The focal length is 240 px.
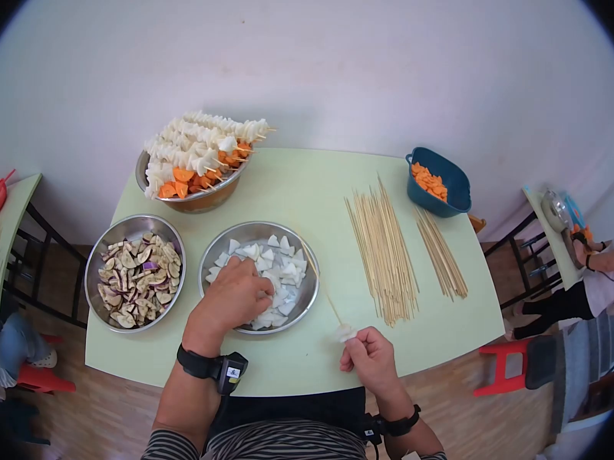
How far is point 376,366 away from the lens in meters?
0.29

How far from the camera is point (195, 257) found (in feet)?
1.31

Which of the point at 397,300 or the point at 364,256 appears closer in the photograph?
the point at 397,300

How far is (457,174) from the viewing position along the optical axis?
0.59 m

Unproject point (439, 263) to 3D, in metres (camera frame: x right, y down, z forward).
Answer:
(0.316, 0.082, 0.499)

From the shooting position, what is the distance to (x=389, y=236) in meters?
0.51

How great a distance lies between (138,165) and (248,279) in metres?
0.36

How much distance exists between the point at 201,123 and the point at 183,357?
1.421 ft

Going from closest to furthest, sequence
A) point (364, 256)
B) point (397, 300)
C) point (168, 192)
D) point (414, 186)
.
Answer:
point (168, 192) < point (397, 300) < point (364, 256) < point (414, 186)

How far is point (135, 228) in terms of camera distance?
478 mm

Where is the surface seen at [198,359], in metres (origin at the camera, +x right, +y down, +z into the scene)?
(-0.147, 0.177, 0.264)

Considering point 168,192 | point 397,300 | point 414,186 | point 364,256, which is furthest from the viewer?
point 414,186

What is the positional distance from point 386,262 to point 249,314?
0.30 m

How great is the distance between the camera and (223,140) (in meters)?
0.35

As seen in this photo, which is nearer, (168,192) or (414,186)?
(168,192)

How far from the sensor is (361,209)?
55.0 centimetres

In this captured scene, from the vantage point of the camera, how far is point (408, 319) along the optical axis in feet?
1.40

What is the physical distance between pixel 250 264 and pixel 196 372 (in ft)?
0.64

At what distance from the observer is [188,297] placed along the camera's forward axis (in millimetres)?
351

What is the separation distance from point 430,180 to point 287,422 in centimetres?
68.7

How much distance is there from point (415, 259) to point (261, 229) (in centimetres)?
40.3

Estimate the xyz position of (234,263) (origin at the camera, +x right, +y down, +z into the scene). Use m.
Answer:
(-0.118, 0.055, 0.370)
